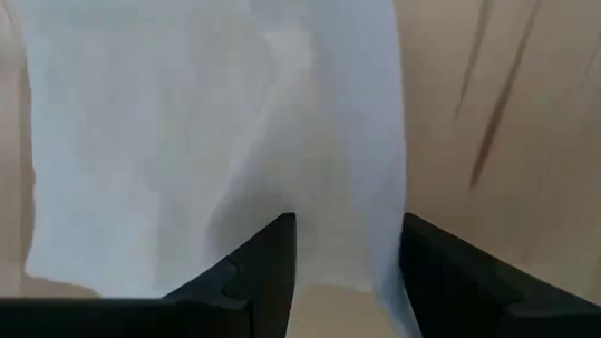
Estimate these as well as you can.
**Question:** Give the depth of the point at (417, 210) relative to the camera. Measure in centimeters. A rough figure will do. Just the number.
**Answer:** 11

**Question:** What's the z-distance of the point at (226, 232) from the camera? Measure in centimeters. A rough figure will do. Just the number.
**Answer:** 13

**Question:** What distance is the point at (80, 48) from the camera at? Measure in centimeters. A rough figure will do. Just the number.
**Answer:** 14

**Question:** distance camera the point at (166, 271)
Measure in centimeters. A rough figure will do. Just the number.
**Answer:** 15

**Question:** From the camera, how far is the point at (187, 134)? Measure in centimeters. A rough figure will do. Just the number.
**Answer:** 13

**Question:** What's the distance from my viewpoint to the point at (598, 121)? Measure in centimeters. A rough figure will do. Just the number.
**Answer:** 9

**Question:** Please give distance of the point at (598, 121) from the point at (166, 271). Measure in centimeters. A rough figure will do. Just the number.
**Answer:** 15

